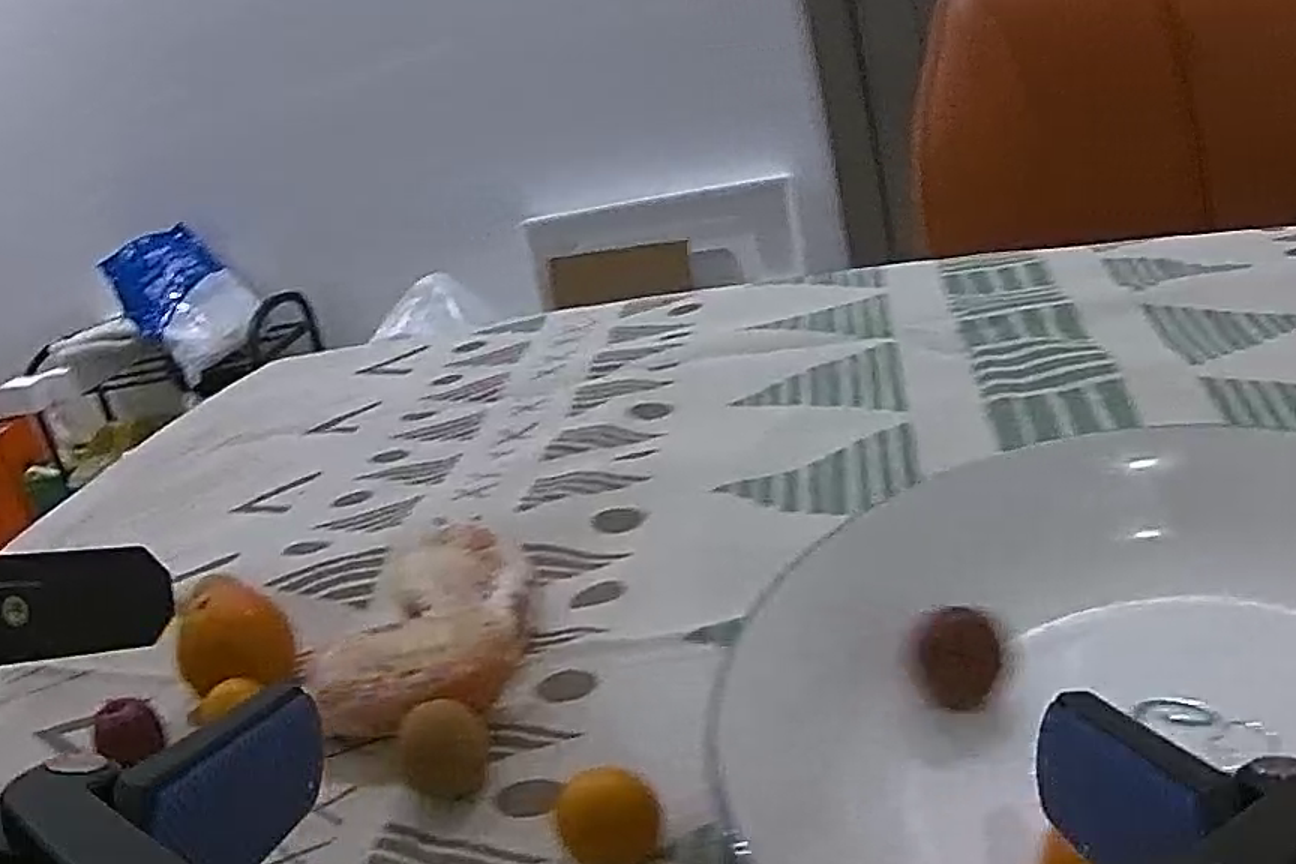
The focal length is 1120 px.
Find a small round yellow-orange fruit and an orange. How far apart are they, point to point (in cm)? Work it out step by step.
Small round yellow-orange fruit: at (606, 816), depth ≈ 23.7 cm
Orange: at (231, 627), depth ≈ 32.6 cm
Difference across the image ≈ 12.5 cm
Depth difference = 32.6 − 23.7 = 8.9 cm
Distance = √(difference across the image² + depth difference²) = √(12.5² + 8.9²) = 15.3 cm
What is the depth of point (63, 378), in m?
1.98
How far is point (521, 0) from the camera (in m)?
1.73
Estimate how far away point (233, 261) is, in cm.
201.9
